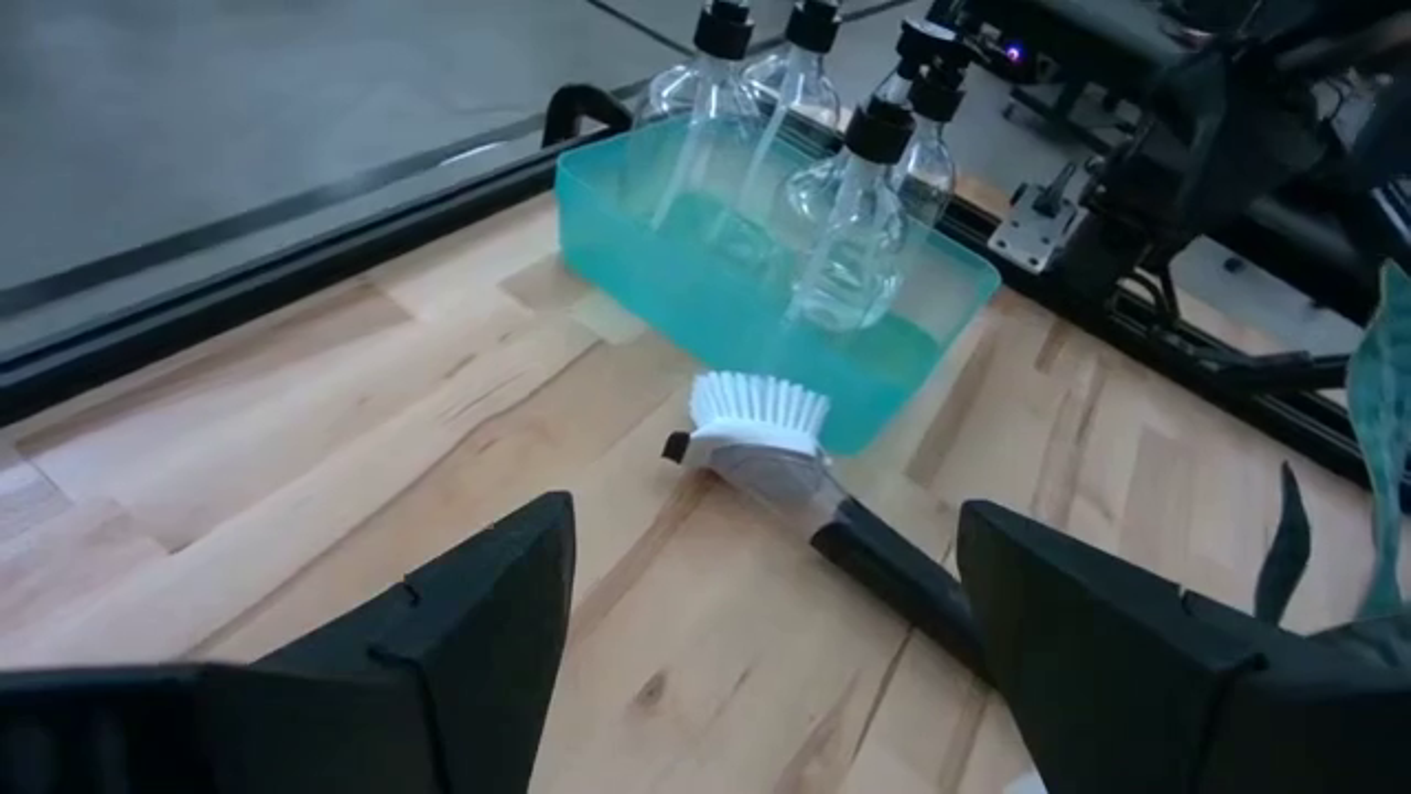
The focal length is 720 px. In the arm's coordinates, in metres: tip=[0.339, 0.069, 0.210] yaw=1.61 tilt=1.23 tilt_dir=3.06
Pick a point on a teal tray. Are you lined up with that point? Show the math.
Teal tray: at (664, 210)
Going straight down, the gripper lands: below the picture
Gap right in the picture ~ -0.001 m
Gap up in the picture ~ 0.344 m
Picture right, in the arm's axes = (cos(yaw), sin(yaw)) = (cos(1.61), sin(1.61)) = (-0.039, 0.999)
Picture up, in the arm's axes = (-sin(yaw), cos(yaw)) = (-0.999, -0.039)
Move = gap right * picture right + gap up * picture up = -0.001 * (-0.039, 0.999) + 0.344 * (-0.999, -0.039) = (-0.344, -0.014) m
Goal = tip + move = (0.339, 0.069) + (-0.344, -0.014) = (-0.005, 0.055) m
Length of the move = sqrt((-0.344)**2 + (-0.014)**2) = 0.344 m
Lined up (within 0.02 m)? 0.344 >= 0.02, so no
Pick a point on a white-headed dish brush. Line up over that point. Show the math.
White-headed dish brush: at (761, 409)
Going straight down, the gripper lands: below the picture
Gap right in the picture ~ 0.067 m
Gap up in the picture ~ 0.215 m
Picture right, in the arm's axes = (cos(yaw), sin(yaw)) = (cos(1.61), sin(1.61)) = (-0.039, 0.999)
Picture up, in the arm's axes = (-sin(yaw), cos(yaw)) = (-0.999, -0.039)
Move = gap right * picture right + gap up * picture up = 0.067 * (-0.039, 0.999) + 0.215 * (-0.999, -0.039) = (-0.217, 0.059) m
Goal = tip + move = (0.339, 0.069) + (-0.217, 0.059) = (0.122, 0.128) m
Length of the move = sqrt((-0.217)**2 + 0.059**2) = 0.225 m
Lined up to begin with (within 0.02 m)? 0.225 >= 0.02, so no
